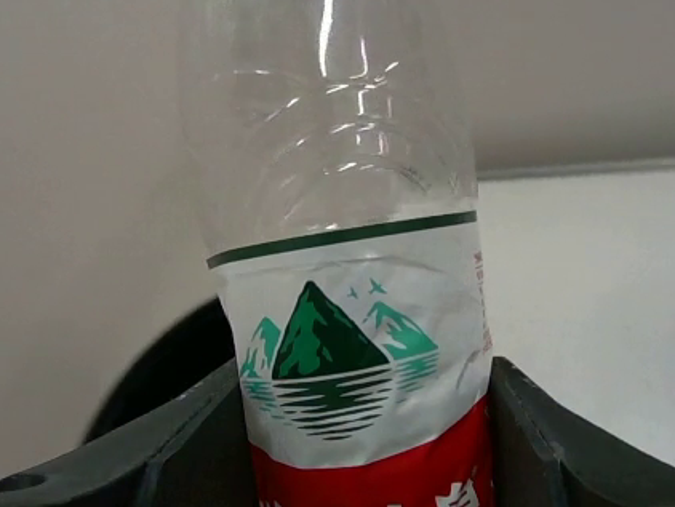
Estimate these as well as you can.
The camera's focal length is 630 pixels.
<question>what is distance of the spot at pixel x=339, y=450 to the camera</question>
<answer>The spot at pixel x=339, y=450 appears at a camera distance of 0.109 m.</answer>
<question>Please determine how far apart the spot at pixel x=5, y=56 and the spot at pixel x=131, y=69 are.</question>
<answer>The straight-line distance between the spot at pixel x=5, y=56 and the spot at pixel x=131, y=69 is 0.102 m.</answer>
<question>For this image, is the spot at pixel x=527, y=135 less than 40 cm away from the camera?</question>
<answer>nope</answer>
